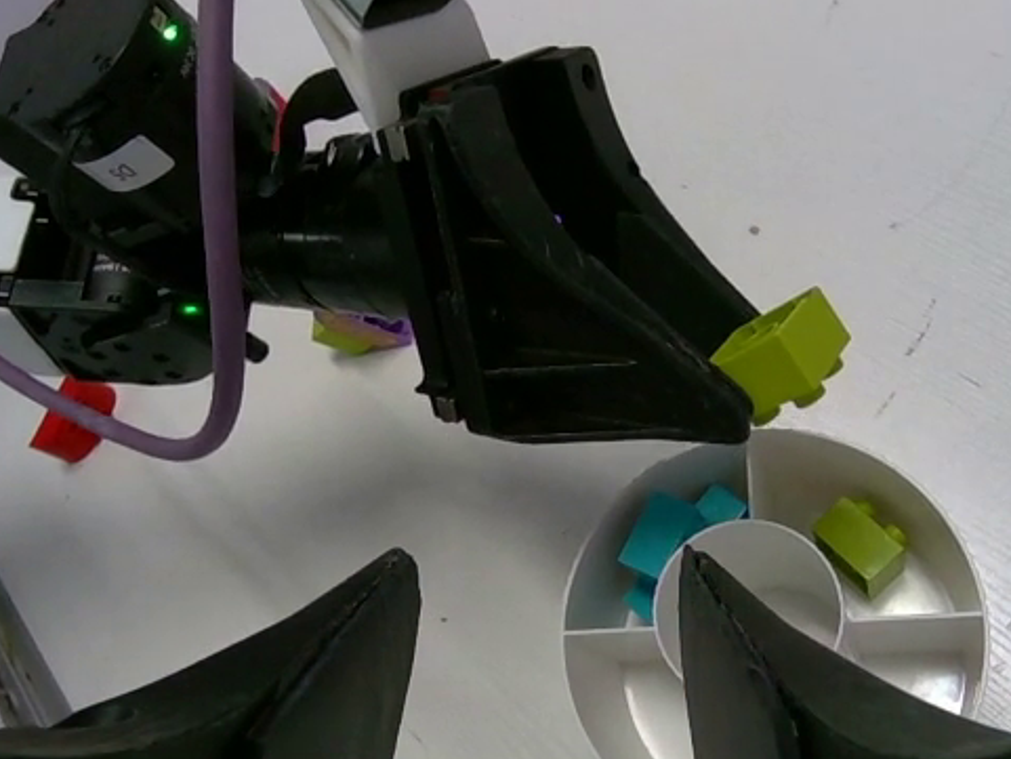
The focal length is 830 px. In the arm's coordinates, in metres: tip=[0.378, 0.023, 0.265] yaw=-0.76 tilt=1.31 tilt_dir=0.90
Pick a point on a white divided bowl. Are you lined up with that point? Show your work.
White divided bowl: pixel (921, 636)
Where the gripper would land if it went straight down: (750, 729)
Error right in the image ≈ 0.072 m
Error up in the image ≈ 0.019 m
Image right, in the arm's axes = (cos(yaw), sin(yaw)) = (cos(-0.76), sin(-0.76)) = (0.725, -0.689)
Image up, in the arm's axes = (-sin(yaw), cos(yaw)) = (0.689, 0.725)
Move = error right × image right + error up × image up = 0.072 × (0.725, -0.689) + 0.019 × (0.689, 0.725) = (0.065, -0.036) m
New position = tip + move = (0.378, 0.023) + (0.065, -0.036) = (0.443, -0.013) m
Length of the move = √(0.065² + (-0.036)²) = 0.074 m
Lined up (within 0.02 m)? 0.074 ≥ 0.02, so no
